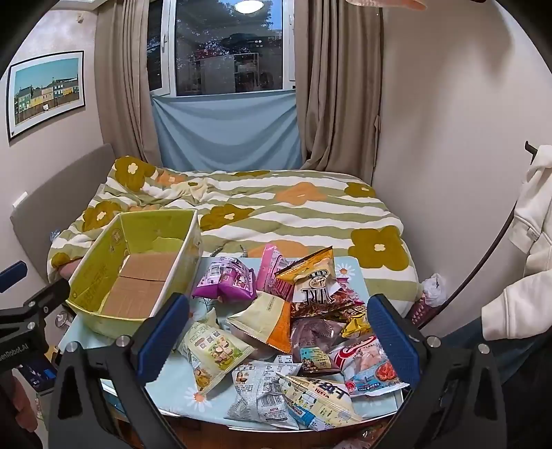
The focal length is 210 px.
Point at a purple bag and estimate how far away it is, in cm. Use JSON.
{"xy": [227, 279], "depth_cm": 35.8}
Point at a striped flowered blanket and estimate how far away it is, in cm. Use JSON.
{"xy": [303, 211], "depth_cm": 102.0}
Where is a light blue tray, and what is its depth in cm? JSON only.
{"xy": [173, 390], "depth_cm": 25.9}
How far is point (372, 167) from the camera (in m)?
1.482
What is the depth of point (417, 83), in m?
0.742
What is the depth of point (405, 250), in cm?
76.0
